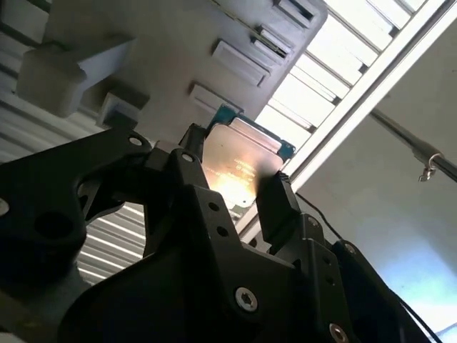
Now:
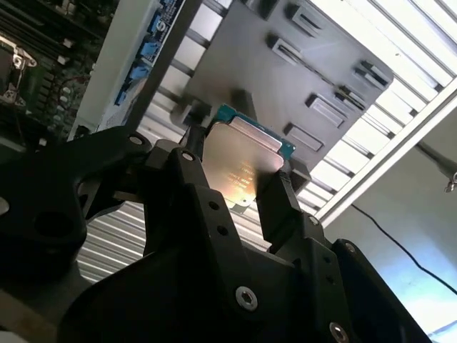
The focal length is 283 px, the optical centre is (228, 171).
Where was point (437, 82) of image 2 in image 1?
[391, 24]
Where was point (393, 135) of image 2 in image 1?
[339, 100]
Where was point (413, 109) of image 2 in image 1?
[362, 64]
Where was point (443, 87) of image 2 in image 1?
[399, 30]
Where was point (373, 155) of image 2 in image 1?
[316, 128]
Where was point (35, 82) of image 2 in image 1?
out of view
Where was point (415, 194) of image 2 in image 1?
[406, 191]
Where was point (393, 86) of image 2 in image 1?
[331, 28]
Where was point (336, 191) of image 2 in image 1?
hidden
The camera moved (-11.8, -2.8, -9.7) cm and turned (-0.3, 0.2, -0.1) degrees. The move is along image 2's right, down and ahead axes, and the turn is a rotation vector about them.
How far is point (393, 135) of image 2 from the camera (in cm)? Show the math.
In image 1: (339, 100)
Lens distortion: small
Corrected for the turn = (339, 100) rotated by (0.3, -0.2, 0.1) degrees = (338, 99)
Parallax in x = 338 - 393 = -55 px
Pixels from centre = 338 - 228 = 110 px
Depth = (focal length * move right - pixels from centre * move ahead) / parallax = (283 * (-11.8) - 110 * (-9.7)) / (-55) = (-3339.4 - (-1067)) / (-55) = -2272.4 / (-55) = 41.3 cm
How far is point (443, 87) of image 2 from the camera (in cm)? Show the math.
In image 1: (399, 30)
Lens distortion: small
Corrected for the turn = (399, 30) rotated by (0.3, -0.2, 0.1) degrees = (398, 29)
Parallax in y = 29 - 87 = -58 px
Pixels from centre = 29 - 171 = -142 px
Depth = (focal length * move down - pixels from centre * move ahead) / parallax = (283 * (-2.8) - (-142) * (-9.7)) / (-58) = (-792.4 - 1377.4) / (-58) = -2169.8 / (-58) = 37.4 cm
